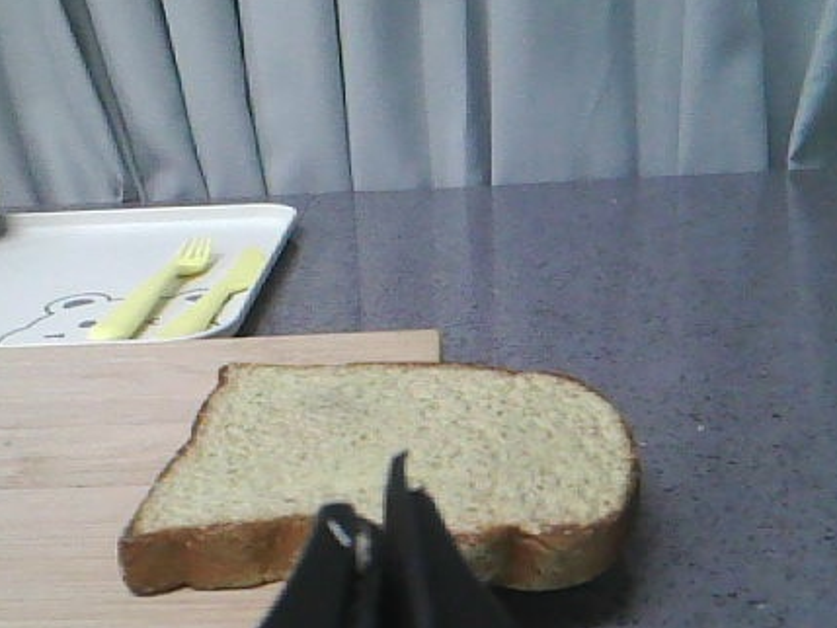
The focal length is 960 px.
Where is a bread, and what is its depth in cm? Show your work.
Pixel: (525, 463)
Endpoints: (157, 480), (637, 473)
Size in pixels = √((637 − 157)² + (480 − 473)²) = 480 px
Physical size ≈ 14.1 cm
Distance from the camera = focal length × physical size ÷ size in pixels = 960 × 14.1 ÷ 480 = 28.2 cm
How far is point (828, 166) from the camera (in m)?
0.75
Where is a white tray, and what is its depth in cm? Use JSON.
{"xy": [43, 274], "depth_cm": 60.7}
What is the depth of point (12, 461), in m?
0.34
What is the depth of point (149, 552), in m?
0.26
